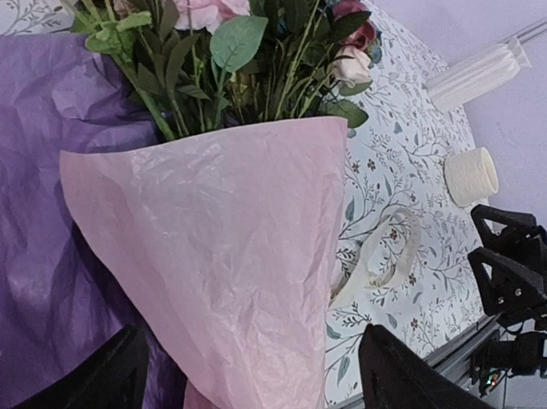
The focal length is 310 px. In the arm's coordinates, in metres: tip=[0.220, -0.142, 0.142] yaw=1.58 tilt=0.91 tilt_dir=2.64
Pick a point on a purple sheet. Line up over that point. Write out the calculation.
Purple sheet: pixel (44, 304)
Where the gripper would land: (172, 316)
Error right in the picture ≈ -0.078 m
Error up in the picture ≈ -0.001 m
Picture right, in the arm's axes = (cos(yaw), sin(yaw)) = (cos(1.58), sin(1.58)) = (-0.009, 1.000)
Picture up, in the arm's axes = (-sin(yaw), cos(yaw)) = (-1.000, -0.009)
Move = error right × picture right + error up × picture up = -0.078 × (-0.009, 1.000) + (-0.001) × (-1.000, -0.009) = (0.002, -0.078) m
Goal = tip + move = (0.220, -0.142) + (0.002, -0.078) = (0.222, -0.220) m
Distance to move = √(0.002² + (-0.078)²) = 0.078 m
Lined up before the move (within 0.02 m)? 0.078 ≥ 0.02, so no
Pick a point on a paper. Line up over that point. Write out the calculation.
Paper: pixel (214, 226)
Where the gripper would land: (172, 316)
Error right in the picture ≈ 0.025 m
Error up in the picture ≈ 0.056 m
Picture right, in the arm's axes = (cos(yaw), sin(yaw)) = (cos(1.58), sin(1.58)) = (-0.009, 1.000)
Picture up, in the arm's axes = (-sin(yaw), cos(yaw)) = (-1.000, -0.009)
Move = error right × picture right + error up × picture up = 0.025 × (-0.009, 1.000) + 0.056 × (-1.000, -0.009) = (-0.056, 0.024) m
Goal = tip + move = (0.220, -0.142) + (-0.056, 0.024) = (0.164, -0.118) m
Distance to move = √((-0.056)² + 0.024²) = 0.061 m
Lined up before the move (within 0.02 m)? 0.061 ≥ 0.02, so no
